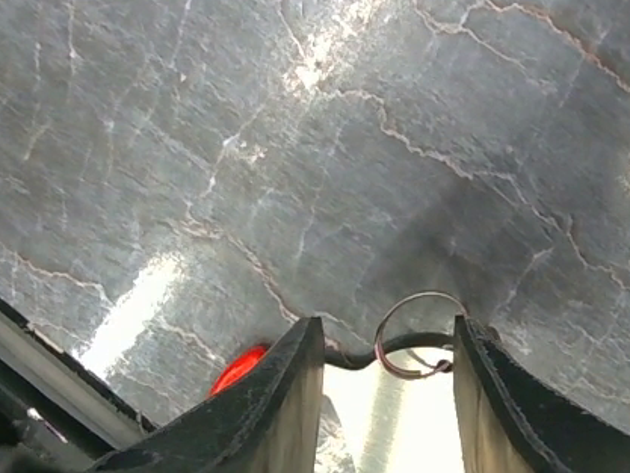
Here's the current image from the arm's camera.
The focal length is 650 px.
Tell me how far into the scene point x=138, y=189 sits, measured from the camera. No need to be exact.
0.17 m
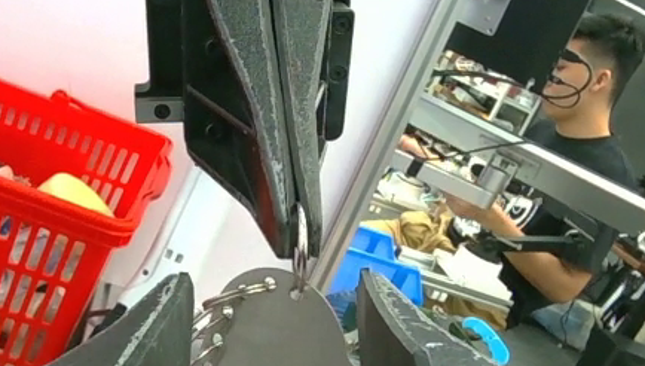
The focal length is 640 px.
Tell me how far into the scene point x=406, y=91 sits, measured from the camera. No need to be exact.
0.87 m
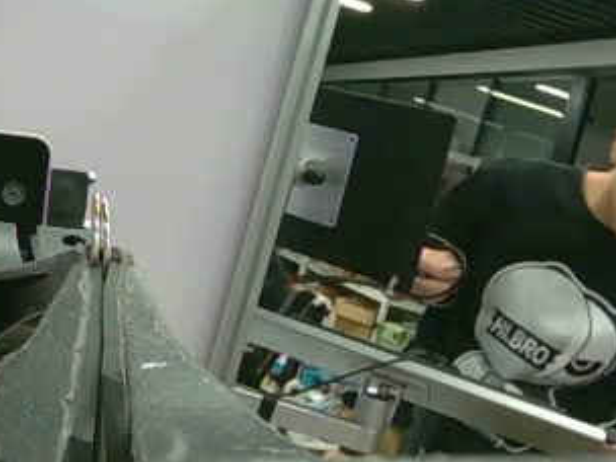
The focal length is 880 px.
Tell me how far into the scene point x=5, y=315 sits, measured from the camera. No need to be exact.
0.23 m
